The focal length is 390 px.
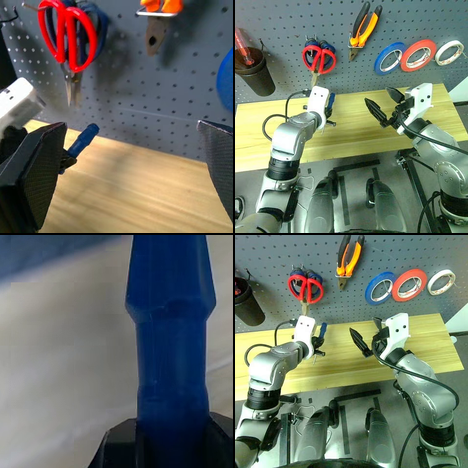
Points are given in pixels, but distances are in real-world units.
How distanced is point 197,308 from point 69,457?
0.13m

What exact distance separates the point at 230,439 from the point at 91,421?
13.4cm

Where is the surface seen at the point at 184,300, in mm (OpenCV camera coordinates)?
(16, -12, 92)

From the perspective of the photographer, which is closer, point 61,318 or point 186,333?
point 186,333

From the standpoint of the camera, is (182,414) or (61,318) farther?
(61,318)

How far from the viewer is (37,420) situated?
20.4 cm

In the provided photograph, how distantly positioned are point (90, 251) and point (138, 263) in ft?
0.50

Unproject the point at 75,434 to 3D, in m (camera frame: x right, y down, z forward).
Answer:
(-0.021, 0.044, 0.201)

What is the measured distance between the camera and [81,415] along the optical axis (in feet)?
0.67

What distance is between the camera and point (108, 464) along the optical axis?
0.236ft

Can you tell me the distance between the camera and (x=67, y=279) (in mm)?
236

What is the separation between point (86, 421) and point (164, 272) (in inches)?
4.94

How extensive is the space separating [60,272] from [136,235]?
0.14 meters

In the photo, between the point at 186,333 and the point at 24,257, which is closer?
the point at 186,333

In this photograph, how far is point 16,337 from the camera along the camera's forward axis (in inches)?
8.74

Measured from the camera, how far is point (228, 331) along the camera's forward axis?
0.743ft

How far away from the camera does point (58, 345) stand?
0.22 metres

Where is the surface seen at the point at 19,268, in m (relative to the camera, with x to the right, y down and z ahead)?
(-0.057, -0.048, 0.238)

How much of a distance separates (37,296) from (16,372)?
0.05 m

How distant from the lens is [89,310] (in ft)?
0.75

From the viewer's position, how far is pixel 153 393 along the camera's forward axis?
92mm
